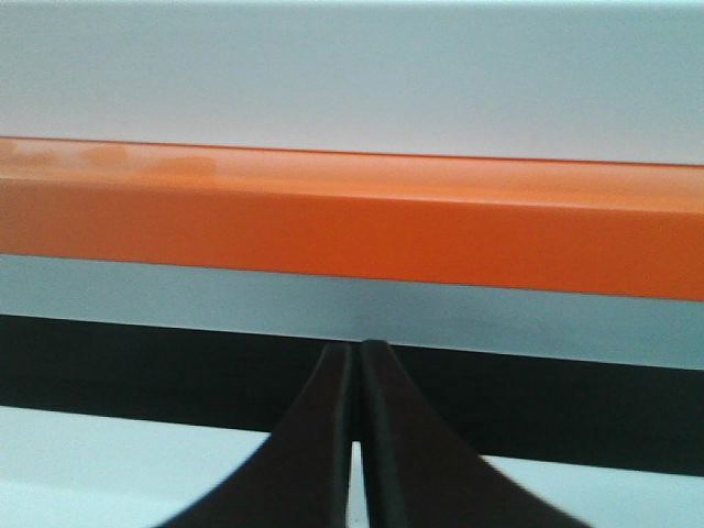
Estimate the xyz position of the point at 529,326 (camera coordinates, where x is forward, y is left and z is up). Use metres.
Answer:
(0.156, -0.051, -0.023)

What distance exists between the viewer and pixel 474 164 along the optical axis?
0.436ft

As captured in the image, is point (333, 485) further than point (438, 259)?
No

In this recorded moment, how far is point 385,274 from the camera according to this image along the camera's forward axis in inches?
5.05

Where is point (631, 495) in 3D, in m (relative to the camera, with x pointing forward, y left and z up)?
(0.177, -0.091, -0.081)

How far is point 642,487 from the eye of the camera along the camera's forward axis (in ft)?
0.587

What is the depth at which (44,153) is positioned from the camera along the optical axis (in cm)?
14.0

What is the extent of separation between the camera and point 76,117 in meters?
0.143

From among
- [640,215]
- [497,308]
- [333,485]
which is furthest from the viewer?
[497,308]

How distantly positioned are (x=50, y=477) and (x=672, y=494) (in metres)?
0.205

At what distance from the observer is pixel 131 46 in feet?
0.429

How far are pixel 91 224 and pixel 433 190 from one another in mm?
82

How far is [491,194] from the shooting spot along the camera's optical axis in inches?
4.78

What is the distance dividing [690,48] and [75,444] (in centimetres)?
21.7

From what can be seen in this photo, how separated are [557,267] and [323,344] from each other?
0.304ft

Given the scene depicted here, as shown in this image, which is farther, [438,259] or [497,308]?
[497,308]

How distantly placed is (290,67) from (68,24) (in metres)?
0.054

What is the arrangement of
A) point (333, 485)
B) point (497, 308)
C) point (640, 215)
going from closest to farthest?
point (333, 485), point (640, 215), point (497, 308)

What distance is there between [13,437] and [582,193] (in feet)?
0.668

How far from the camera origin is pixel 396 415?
83 millimetres

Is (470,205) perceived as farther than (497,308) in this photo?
No

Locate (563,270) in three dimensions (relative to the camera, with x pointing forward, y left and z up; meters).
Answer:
(0.122, -0.048, -0.005)

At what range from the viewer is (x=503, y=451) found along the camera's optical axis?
19.3 centimetres
